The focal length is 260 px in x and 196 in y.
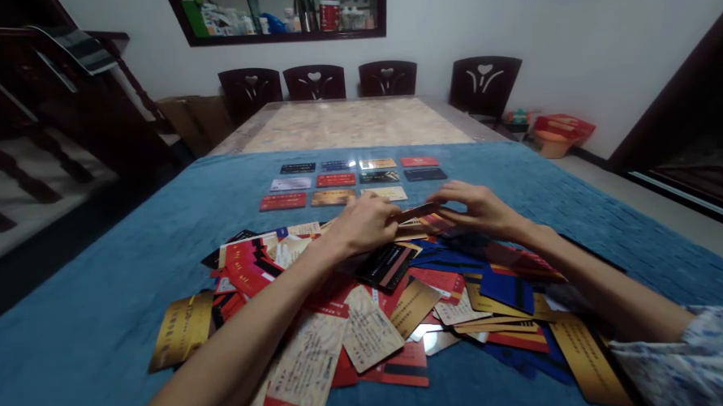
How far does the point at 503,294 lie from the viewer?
0.32 metres

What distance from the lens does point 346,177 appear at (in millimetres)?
573

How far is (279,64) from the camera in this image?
153.1 centimetres

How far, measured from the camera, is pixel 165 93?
1761 millimetres

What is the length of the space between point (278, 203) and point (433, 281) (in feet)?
1.05

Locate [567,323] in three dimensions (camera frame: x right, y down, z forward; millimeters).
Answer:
(215, 164, 302)

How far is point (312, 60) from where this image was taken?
1518 mm

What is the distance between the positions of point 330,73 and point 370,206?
5.778ft

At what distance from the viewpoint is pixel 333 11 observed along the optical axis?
1337 mm

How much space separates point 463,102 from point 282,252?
192.7 centimetres

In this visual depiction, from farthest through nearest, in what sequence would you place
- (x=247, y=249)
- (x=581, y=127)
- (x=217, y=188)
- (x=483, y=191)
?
(x=581, y=127)
(x=217, y=188)
(x=247, y=249)
(x=483, y=191)

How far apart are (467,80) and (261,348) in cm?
204.1

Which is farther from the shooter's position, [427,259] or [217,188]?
[217,188]

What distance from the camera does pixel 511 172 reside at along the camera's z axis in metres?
0.59

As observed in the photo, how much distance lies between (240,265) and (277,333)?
0.15 meters

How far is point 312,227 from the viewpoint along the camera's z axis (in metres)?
0.44

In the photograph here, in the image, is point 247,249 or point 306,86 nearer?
point 247,249

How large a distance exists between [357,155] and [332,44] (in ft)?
4.84

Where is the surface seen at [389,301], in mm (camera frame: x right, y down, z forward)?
(32, 147, 319)

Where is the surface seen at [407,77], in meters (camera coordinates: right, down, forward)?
(0.331, -1.173, 1.652)

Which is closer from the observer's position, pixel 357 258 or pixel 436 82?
pixel 357 258

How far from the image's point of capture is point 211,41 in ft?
4.75

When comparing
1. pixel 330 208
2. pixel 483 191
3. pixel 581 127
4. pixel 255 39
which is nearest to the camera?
pixel 483 191
